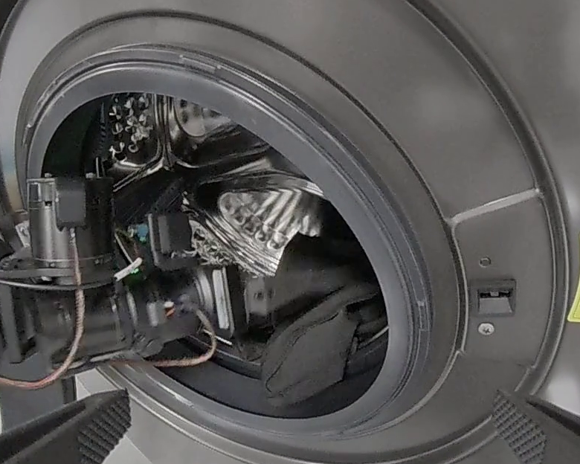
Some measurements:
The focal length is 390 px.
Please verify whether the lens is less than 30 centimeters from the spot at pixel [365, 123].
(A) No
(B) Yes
(B) Yes

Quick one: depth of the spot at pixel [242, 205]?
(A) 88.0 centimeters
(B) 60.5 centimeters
(B) 60.5 centimeters

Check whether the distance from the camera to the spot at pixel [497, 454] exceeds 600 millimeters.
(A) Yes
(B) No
(B) No

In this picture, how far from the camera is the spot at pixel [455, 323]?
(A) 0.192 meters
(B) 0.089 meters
(A) 0.192 meters

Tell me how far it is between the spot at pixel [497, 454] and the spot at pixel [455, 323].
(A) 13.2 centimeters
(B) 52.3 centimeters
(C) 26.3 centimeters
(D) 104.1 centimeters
(A) 13.2 centimeters

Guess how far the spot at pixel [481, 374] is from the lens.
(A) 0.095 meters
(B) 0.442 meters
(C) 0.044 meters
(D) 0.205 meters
(D) 0.205 meters

